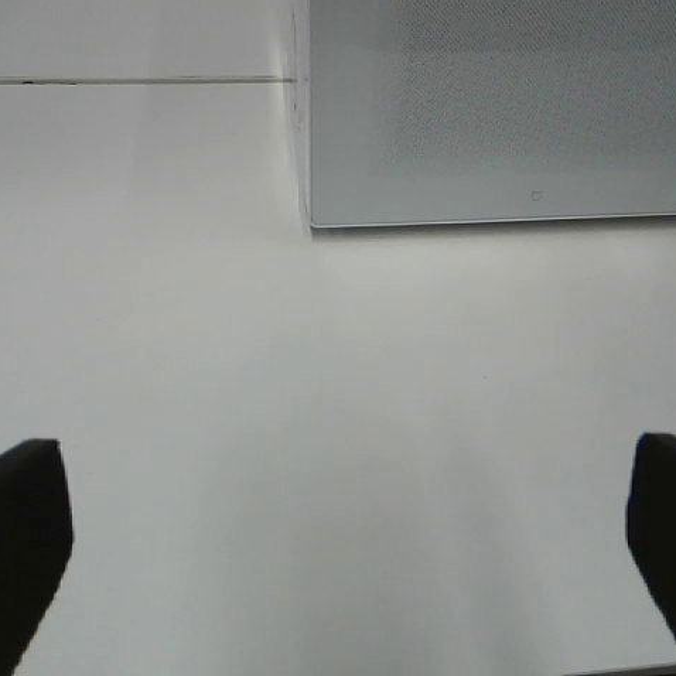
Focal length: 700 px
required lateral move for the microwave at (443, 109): right
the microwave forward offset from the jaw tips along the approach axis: 14.6 in
